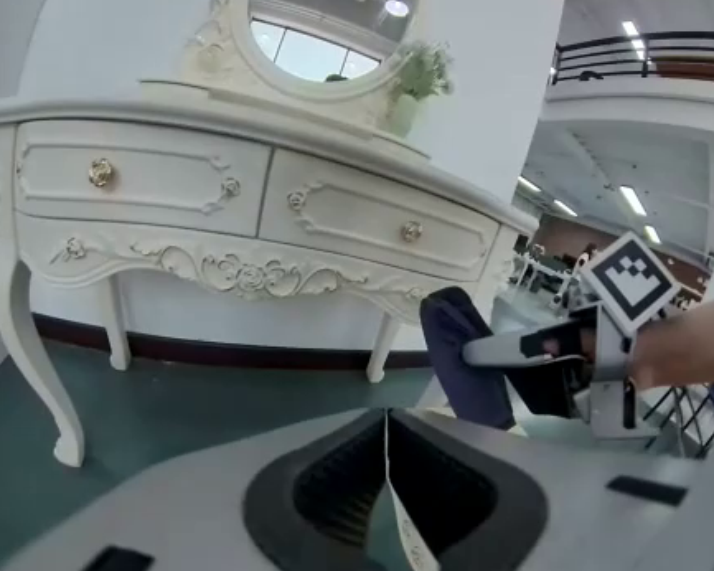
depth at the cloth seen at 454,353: 23.1 centimeters
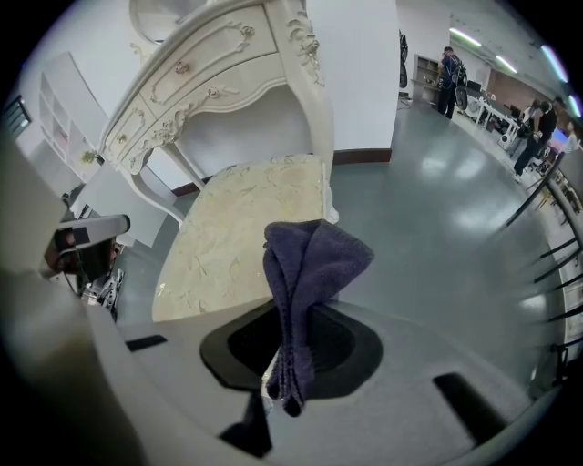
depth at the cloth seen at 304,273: 9.6 centimeters
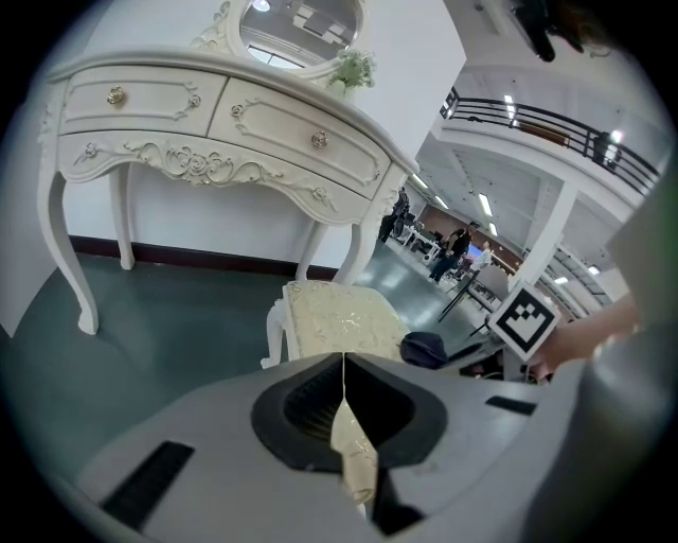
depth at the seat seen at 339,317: 26.2 centimeters
